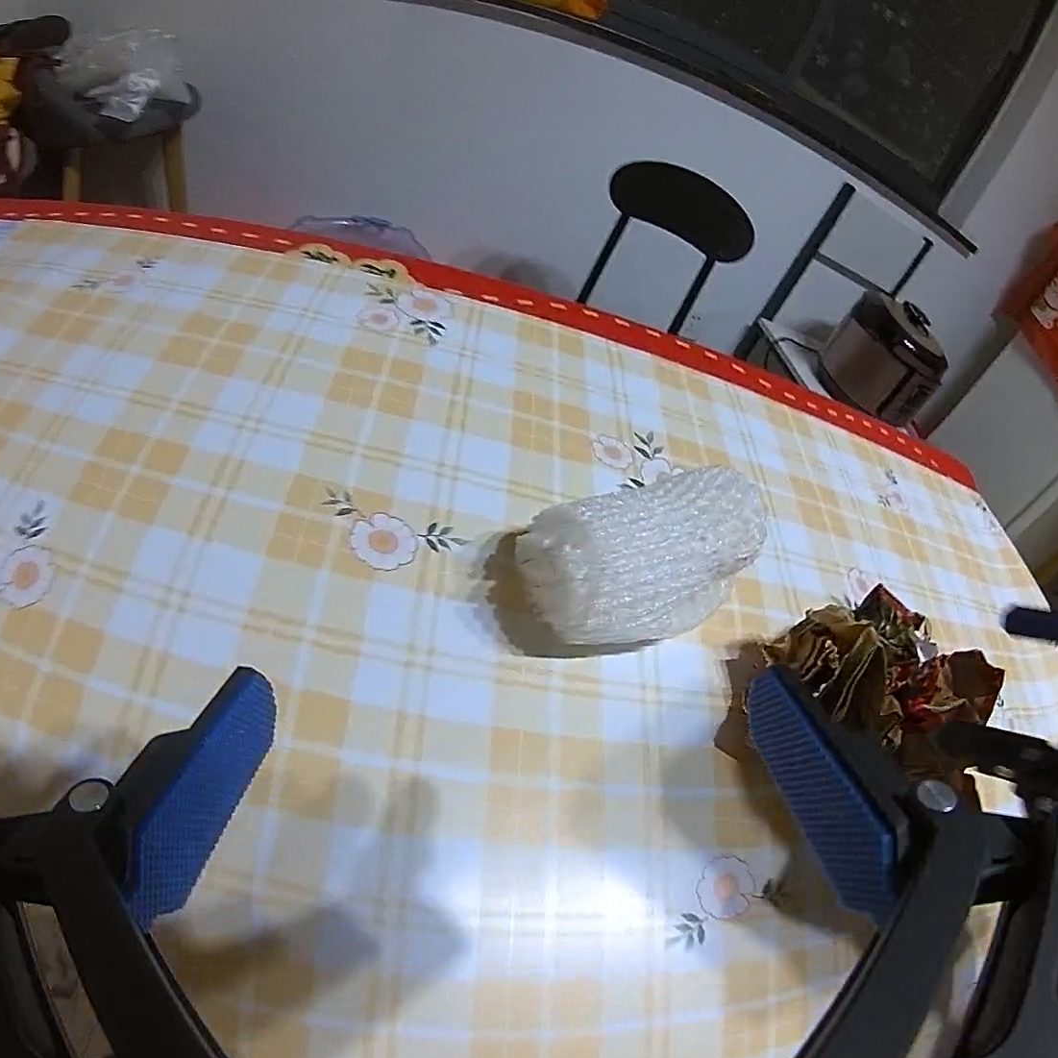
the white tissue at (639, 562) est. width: 6.8 cm.
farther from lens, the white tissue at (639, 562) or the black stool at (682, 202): The black stool.
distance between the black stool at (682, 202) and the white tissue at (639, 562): 79.1 cm.
